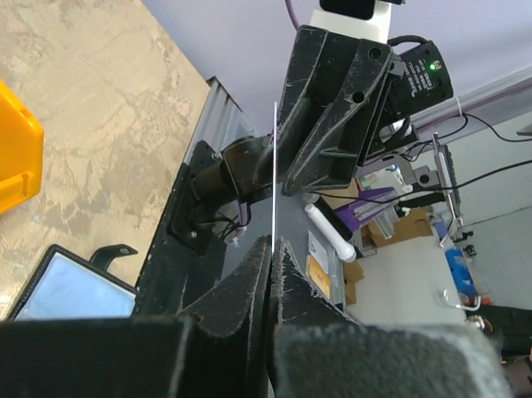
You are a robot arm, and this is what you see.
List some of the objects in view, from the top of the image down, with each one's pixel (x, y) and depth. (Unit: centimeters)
purple plastic object: [356, 214]; 103.6 cm
cardboard box: [415, 224]; 289.6 cm
blue object: [441, 230]; 290.6 cm
white cylindrical tube: [346, 252]; 99.2 cm
cardboard box: [352, 272]; 289.9 cm
blue object: [464, 283]; 262.6 cm
cardboard box: [350, 287]; 283.7 cm

